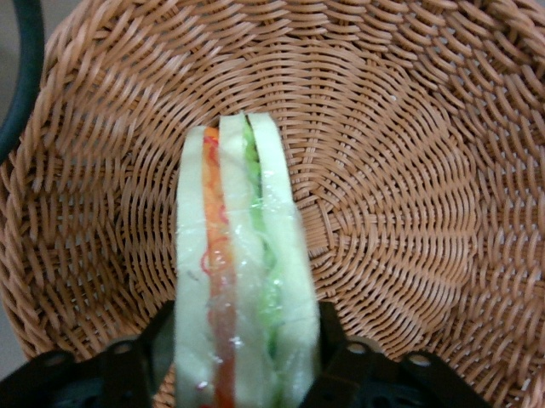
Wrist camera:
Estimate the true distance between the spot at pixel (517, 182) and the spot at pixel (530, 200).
around 1.1 centimeters
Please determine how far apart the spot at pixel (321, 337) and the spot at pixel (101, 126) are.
around 15.0 centimeters
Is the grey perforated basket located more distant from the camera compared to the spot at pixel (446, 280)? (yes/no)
I don't see any grey perforated basket in this image.
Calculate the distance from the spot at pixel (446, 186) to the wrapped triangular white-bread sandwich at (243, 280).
around 13.7 centimeters
